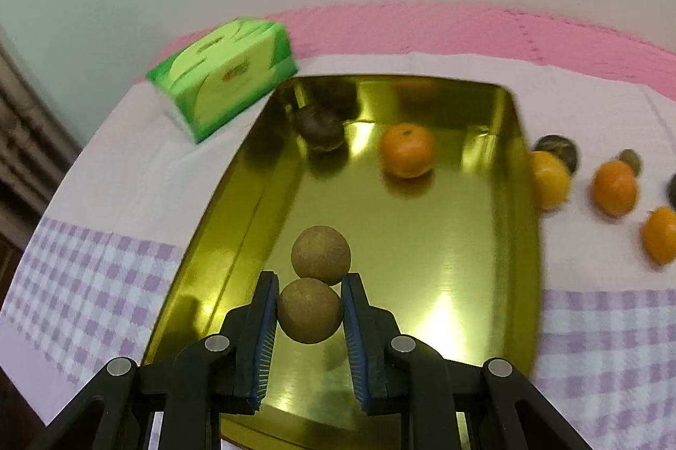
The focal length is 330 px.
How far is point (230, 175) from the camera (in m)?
0.20
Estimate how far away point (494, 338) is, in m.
0.14
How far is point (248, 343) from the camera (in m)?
0.08
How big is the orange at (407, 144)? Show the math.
Physical size ~ 3.7 cm
Endpoints: (407, 123), (407, 178)
Apparent size = 178 - 123 = 55 px
